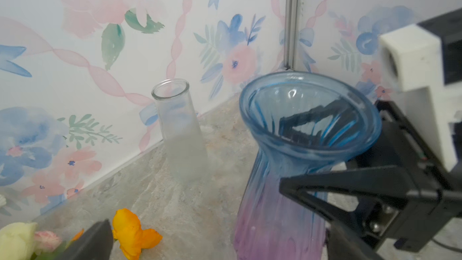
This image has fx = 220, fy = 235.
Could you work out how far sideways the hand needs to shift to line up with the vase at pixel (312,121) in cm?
9.2 centimeters right to line up with the vase at pixel (312,121).

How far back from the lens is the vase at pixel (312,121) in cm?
Maybe 21.0 centimeters.

